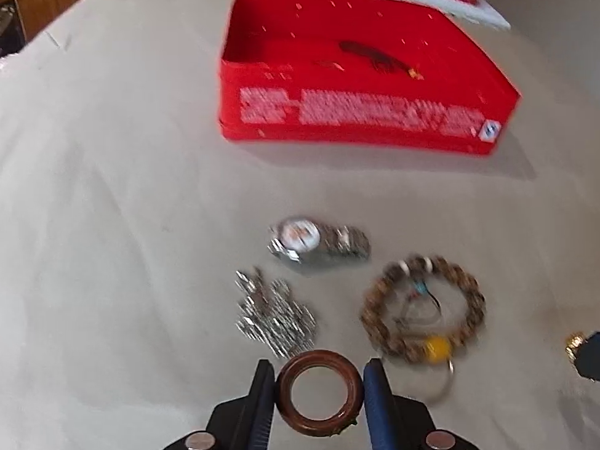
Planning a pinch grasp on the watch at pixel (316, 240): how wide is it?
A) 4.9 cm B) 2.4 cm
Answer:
B
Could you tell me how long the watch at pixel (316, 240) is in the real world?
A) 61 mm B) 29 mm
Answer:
A
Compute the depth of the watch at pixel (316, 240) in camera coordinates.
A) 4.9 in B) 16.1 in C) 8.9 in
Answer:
C
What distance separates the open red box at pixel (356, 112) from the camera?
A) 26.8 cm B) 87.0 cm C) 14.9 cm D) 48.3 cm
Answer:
A
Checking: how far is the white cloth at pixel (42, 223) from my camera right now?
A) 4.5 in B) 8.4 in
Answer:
B
